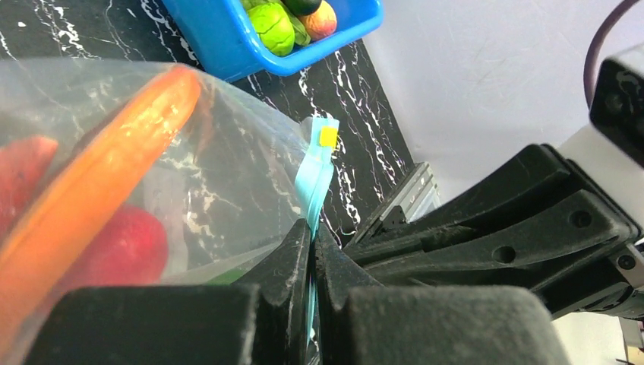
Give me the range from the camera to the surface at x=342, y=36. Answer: Approx. 414 millimetres
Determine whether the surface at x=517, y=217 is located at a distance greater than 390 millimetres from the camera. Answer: No
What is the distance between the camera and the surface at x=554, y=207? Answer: Approx. 142 millimetres
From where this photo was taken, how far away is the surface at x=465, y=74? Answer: Approx. 659 millimetres
